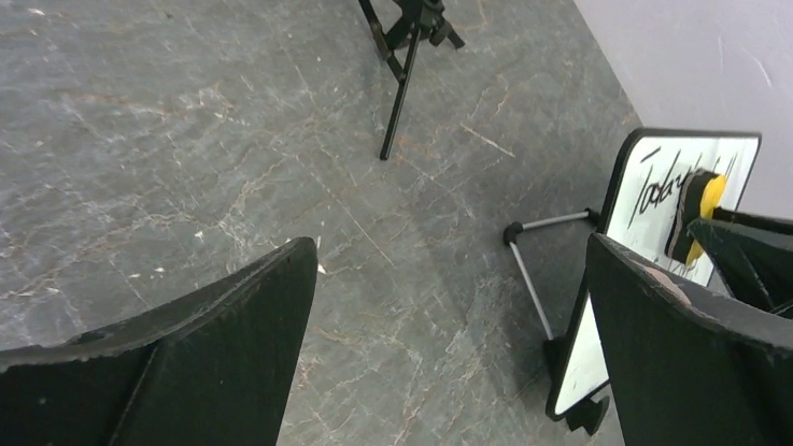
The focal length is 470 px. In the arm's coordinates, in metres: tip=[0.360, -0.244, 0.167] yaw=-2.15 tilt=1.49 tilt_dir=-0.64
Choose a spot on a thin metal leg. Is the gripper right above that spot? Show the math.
Thin metal leg: at (513, 246)
Where the gripper would land: (284, 350)
Offset right in the image ≈ 0.177 m
Offset up in the image ≈ 0.115 m
Image right, in the arm's axes = (cos(yaw), sin(yaw)) = (cos(-2.15), sin(-2.15)) = (-0.547, -0.837)
Image up, in the arm's axes = (-sin(yaw), cos(yaw)) = (0.837, -0.547)
Move = offset right * image right + offset up * image up = 0.177 * (-0.547, -0.837) + 0.115 * (0.837, -0.547) = (-0.001, -0.211) m
New position = tip + move = (0.360, -0.244) + (-0.001, -0.211) = (0.359, -0.455) m
Length of the move = sqrt((-0.001)^2 + (-0.211)^2) = 0.211 m
Lined up (within 0.02 m)? 0.211 >= 0.02, so no
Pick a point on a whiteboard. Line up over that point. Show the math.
Whiteboard: at (662, 155)
Where the gripper would land: (284, 350)
Offset right in the image ≈ 0.174 m
Offset up in the image ≈ 0.119 m
Image right, in the arm's axes = (cos(yaw), sin(yaw)) = (cos(-2.15), sin(-2.15)) = (-0.547, -0.837)
Image up, in the arm's axes = (-sin(yaw), cos(yaw)) = (0.837, -0.547)
Move = offset right * image right + offset up * image up = 0.174 * (-0.547, -0.837) + 0.119 * (0.837, -0.547) = (0.004, -0.211) m
New position = tip + move = (0.360, -0.244) + (0.004, -0.211) = (0.364, -0.455) m
Length of the move = sqrt(0.004^2 + (-0.211)^2) = 0.211 m
Lined up to begin with (within 0.02 m)? 0.211 >= 0.02, so no
